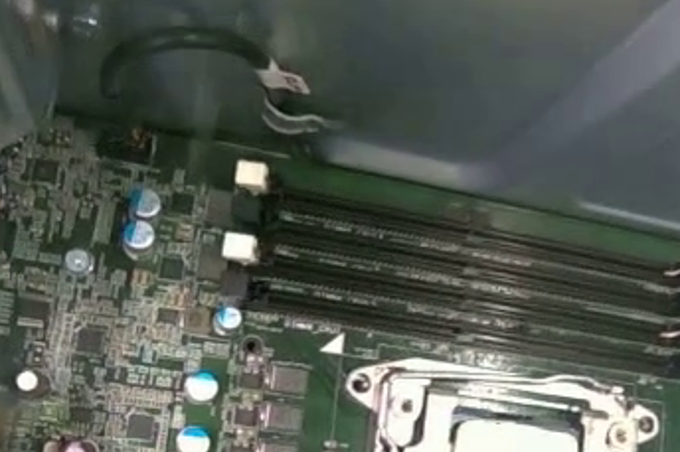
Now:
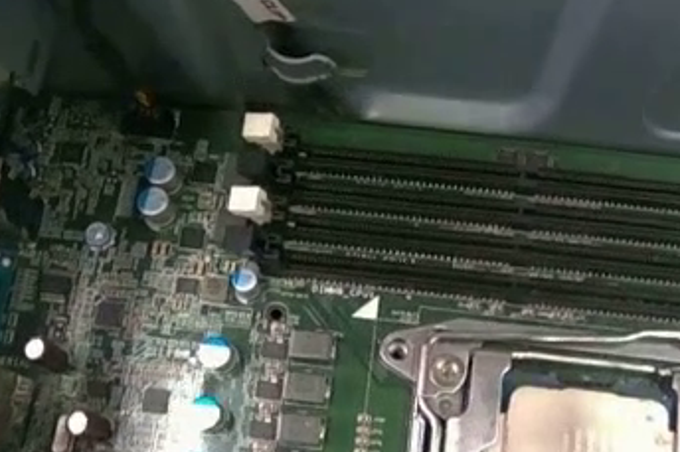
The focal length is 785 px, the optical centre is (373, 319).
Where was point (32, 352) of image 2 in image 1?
[25, 384]
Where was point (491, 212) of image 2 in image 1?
[444, 263]
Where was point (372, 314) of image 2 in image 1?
[338, 350]
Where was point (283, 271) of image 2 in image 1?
[261, 307]
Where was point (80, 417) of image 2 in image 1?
[76, 449]
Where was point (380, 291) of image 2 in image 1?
[345, 328]
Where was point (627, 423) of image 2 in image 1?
[545, 451]
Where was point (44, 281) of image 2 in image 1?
[20, 304]
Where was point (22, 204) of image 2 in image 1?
[4, 229]
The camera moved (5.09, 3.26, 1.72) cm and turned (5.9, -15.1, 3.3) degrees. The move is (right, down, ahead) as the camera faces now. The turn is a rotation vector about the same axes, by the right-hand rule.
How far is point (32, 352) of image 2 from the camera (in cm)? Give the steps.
In image 1: (25, 384)
Lens distortion: small
With the camera's turn undone = (25, 384) rotated by (-5.9, 15.1, -3.3) degrees = (254, 472)
Shift in x = 254 - 32 = 222 px
Pixels from centre = 254 - 373 = -119 px
Depth = (focal length * move right - pixels from centre * move ahead) / shift = (785 * 5.09 - (-119) * 1.72) / 222 = (3995.65 - (-204.68)) / 222 = 4200.33 / 222 = 18.9 cm
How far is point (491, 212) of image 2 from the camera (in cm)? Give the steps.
In image 1: (444, 263)
Lens distortion: small
With the camera's turn undone = (444, 263) rotated by (-5.9, 15.1, -3.3) degrees = (661, 333)
Shift in x = 661 - 491 = 170 px
Pixels from centre = 661 - 373 = 288 px
Depth = (focal length * move right - pixels from centre * move ahead) / shift = (785 * 5.09 - 288 * 1.72) / 170 = (3995.65 - 495.36) / 170 = 3500.29 / 170 = 20.6 cm
